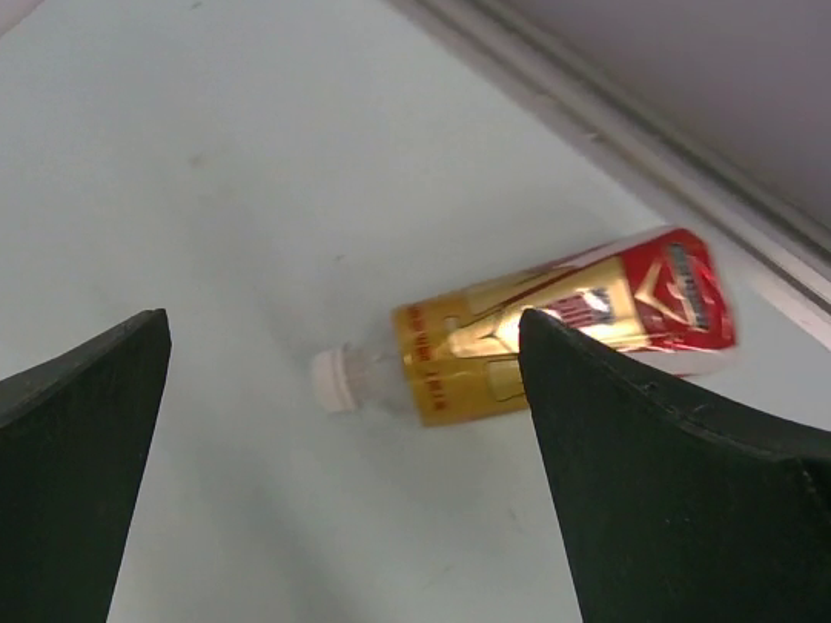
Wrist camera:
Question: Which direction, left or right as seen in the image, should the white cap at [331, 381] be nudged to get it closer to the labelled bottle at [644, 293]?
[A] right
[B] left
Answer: [A]

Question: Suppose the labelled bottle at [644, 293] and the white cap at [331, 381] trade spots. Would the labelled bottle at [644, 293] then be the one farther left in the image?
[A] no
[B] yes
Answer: [B]

